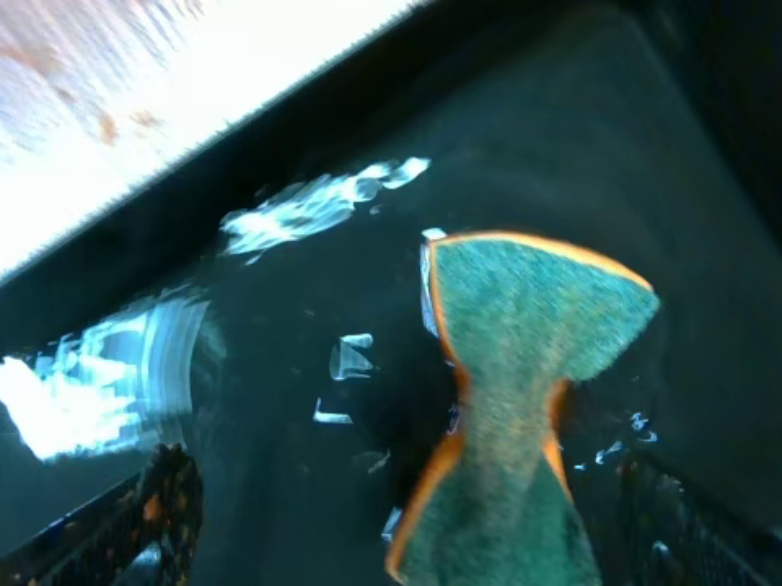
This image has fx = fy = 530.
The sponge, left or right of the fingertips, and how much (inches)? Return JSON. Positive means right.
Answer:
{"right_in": 1.3}
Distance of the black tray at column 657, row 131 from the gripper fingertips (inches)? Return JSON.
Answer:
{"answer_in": 5.0}
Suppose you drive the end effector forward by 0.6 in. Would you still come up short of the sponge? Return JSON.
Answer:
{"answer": true}
